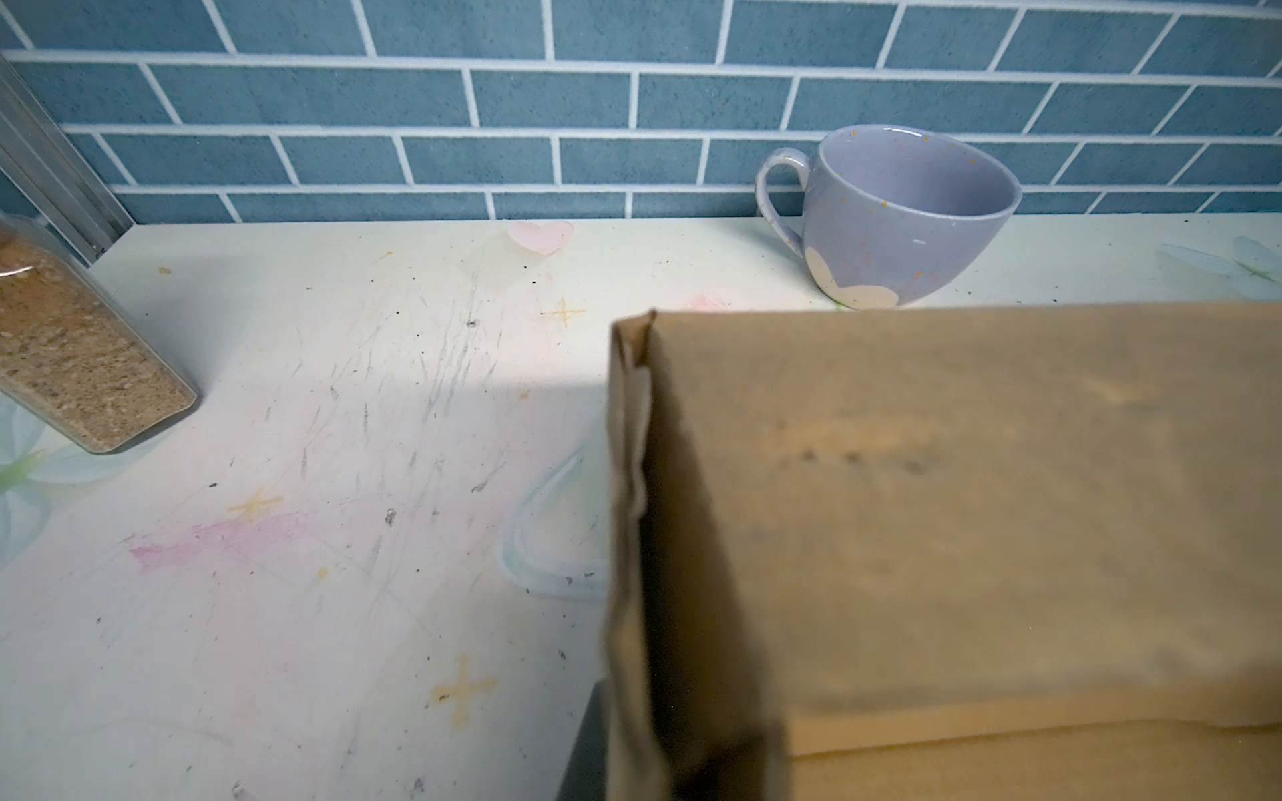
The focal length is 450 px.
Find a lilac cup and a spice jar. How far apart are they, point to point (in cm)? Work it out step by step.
Lilac cup: at (905, 245), depth ~ 26.1 cm
Spice jar: at (122, 396), depth ~ 21.9 cm
Offset in the image plane ~ 41.7 cm
Depth offset = 26.1 - 21.9 = 4.2 cm
Total distance = sqrt(offset in the image plane**2 + depth offset**2) = sqrt(41.7**2 + 4.2**2) = 41.9 cm
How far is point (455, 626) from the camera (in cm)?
18.9
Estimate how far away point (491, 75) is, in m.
0.335
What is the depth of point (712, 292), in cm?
32.8
